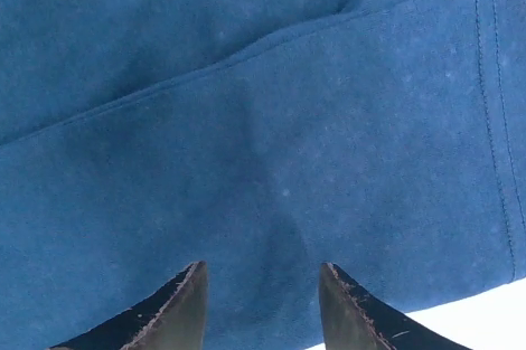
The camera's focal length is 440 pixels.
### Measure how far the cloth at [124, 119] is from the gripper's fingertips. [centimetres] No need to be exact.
~7cm

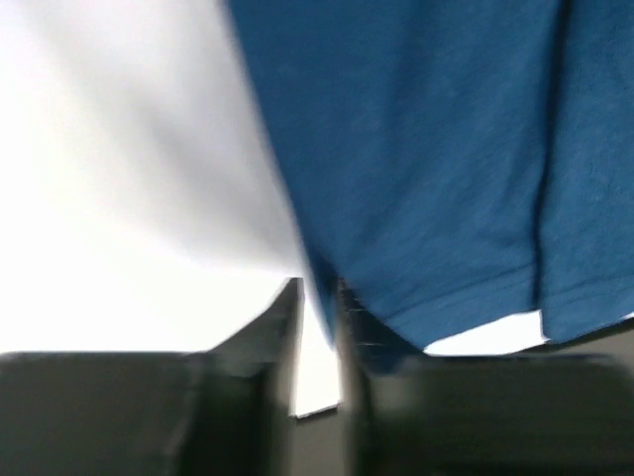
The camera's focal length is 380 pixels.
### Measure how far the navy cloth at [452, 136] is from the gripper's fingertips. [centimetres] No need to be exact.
~7cm

